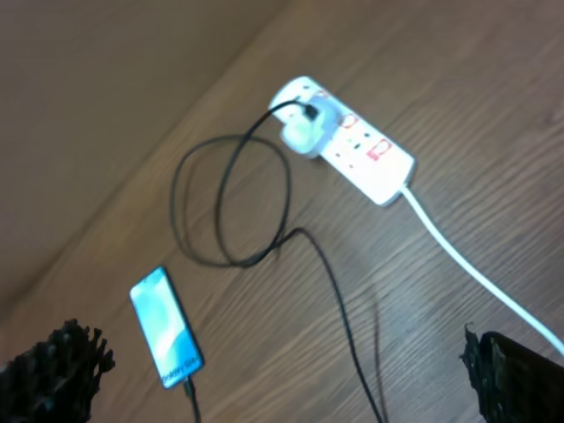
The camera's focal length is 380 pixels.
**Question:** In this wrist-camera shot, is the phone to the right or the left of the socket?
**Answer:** left

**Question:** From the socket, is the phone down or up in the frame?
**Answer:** down

